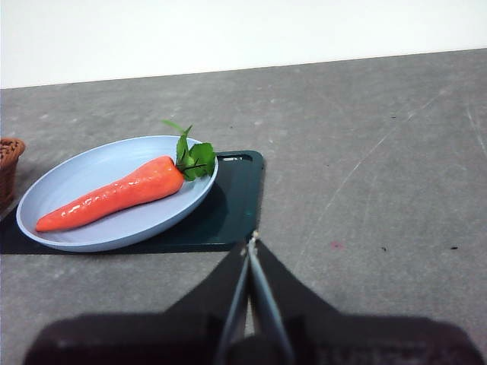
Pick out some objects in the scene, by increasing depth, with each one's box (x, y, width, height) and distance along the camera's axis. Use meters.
black tray: [0, 151, 263, 103]; 0.329 m
orange carrot: [36, 156, 148, 76]; 0.338 m
brown wicker basket: [0, 138, 25, 75]; 0.379 m
light blue plate: [17, 135, 201, 117]; 0.409 m

